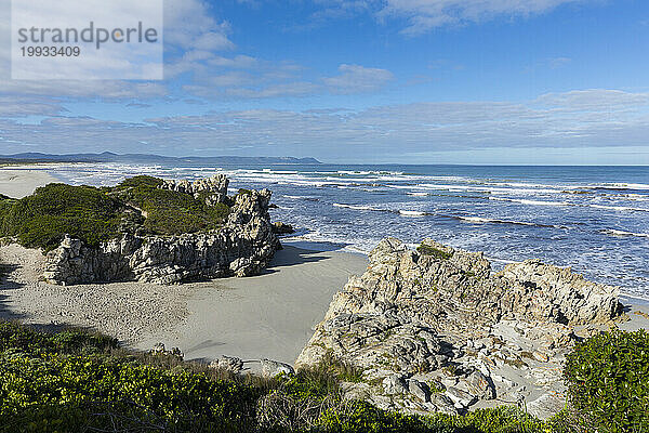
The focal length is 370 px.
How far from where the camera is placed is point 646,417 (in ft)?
15.7

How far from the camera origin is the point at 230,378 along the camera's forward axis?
7625 mm

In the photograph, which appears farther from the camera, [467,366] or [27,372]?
[467,366]

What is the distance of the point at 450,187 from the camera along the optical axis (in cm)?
6800

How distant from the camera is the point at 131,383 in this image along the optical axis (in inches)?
221

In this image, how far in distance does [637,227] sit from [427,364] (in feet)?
104

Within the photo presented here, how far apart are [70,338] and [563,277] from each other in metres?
14.4

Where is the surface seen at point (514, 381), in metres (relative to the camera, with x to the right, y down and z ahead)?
(3.97, 3.45, 7.81)

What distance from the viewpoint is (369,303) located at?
11.2 meters

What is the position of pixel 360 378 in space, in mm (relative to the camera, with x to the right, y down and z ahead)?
(751, 3352, 7750)

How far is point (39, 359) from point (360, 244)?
769 inches

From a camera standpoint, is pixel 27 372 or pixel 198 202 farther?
pixel 198 202

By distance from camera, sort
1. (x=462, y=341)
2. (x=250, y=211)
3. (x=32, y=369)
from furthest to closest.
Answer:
(x=250, y=211)
(x=462, y=341)
(x=32, y=369)

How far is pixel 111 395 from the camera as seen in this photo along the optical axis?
16.9ft

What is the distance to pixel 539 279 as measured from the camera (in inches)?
471

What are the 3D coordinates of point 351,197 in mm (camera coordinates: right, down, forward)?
(3761, -2687, 53062)

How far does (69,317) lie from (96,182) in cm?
5672

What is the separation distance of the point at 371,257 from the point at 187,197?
1626 centimetres

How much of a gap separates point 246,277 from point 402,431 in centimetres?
1376

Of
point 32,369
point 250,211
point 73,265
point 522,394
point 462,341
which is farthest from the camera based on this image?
point 250,211

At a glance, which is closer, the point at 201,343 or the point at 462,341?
the point at 462,341

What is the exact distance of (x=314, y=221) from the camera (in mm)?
33938

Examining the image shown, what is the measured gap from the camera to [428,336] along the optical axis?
29.0ft
